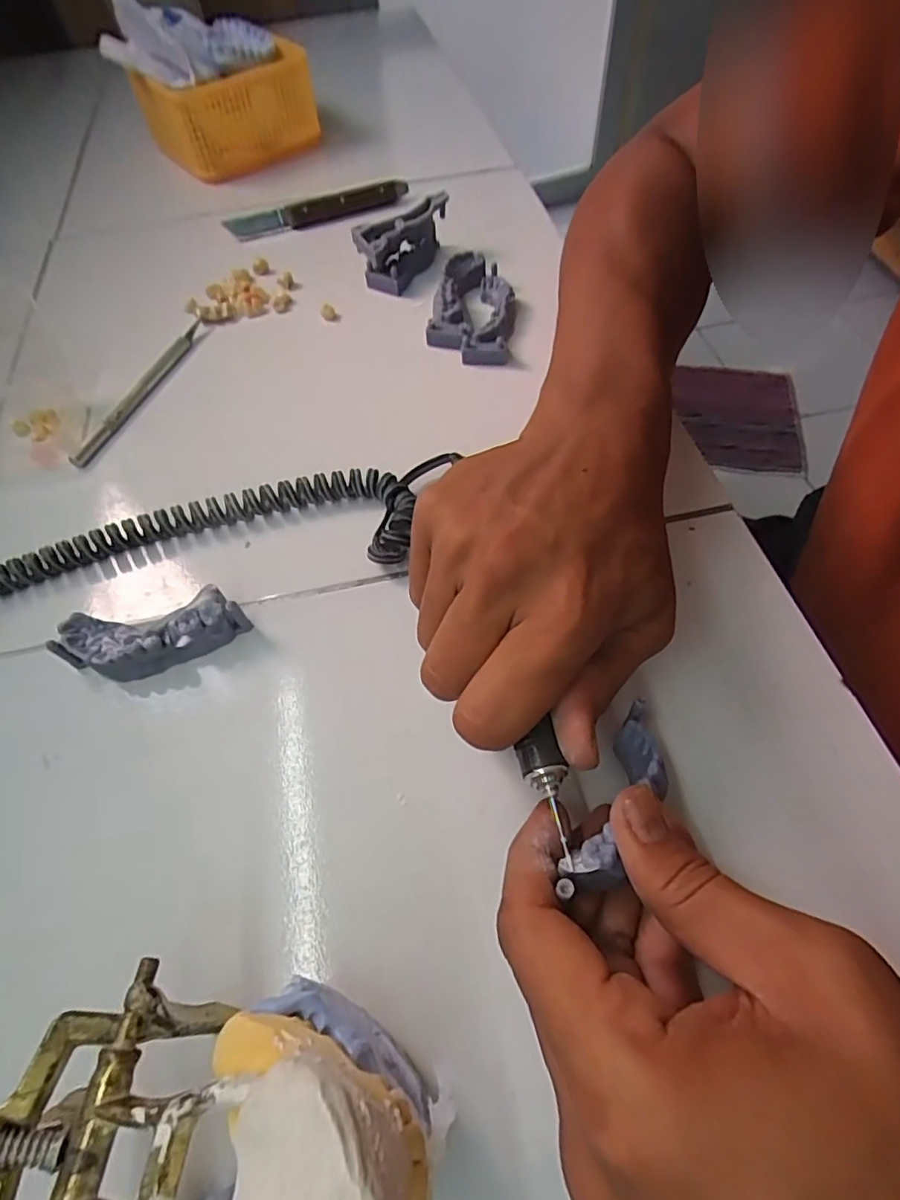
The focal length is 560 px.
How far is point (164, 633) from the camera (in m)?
0.242
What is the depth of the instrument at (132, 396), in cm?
35.4
